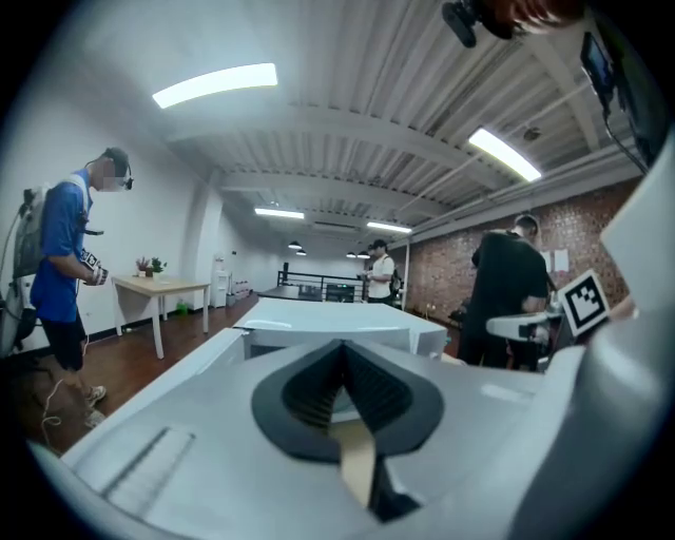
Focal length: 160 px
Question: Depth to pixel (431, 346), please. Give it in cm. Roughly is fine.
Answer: Its depth is about 28 centimeters.

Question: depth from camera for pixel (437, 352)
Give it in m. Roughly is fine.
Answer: I'd estimate 0.28 meters.

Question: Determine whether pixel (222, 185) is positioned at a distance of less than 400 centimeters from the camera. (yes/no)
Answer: Yes

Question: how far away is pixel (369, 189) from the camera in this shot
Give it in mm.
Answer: Roughly 2919 millimeters.

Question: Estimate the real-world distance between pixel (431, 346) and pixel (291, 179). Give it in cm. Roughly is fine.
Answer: Best guess: 321 centimeters.

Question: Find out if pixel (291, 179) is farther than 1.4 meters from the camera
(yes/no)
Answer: Yes

